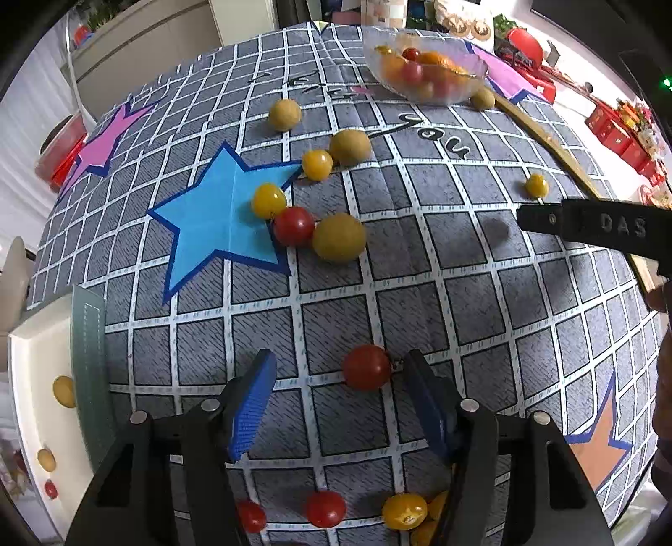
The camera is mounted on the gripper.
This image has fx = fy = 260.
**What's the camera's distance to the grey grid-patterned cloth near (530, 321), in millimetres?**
The camera is 126mm from the grey grid-patterned cloth near (530, 321).

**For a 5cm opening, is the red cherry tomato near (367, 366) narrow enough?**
Yep.

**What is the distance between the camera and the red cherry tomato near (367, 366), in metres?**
The camera is 0.107m from the red cherry tomato near (367, 366).

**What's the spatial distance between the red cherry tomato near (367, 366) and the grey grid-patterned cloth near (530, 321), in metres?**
It comes to 0.107m.

